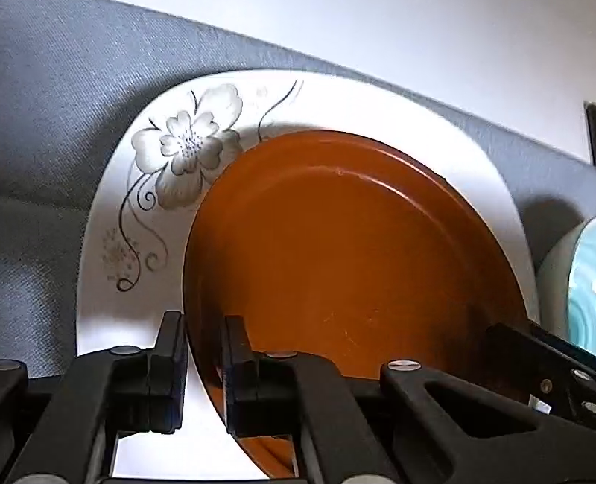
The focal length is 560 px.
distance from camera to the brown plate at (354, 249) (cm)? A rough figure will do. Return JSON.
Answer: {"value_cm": 20}
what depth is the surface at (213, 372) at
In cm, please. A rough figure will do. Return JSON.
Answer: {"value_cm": 15}
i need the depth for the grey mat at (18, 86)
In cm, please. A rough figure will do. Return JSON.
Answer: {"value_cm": 21}
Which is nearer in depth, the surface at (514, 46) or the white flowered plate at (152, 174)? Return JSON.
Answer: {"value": "white flowered plate at (152, 174)"}
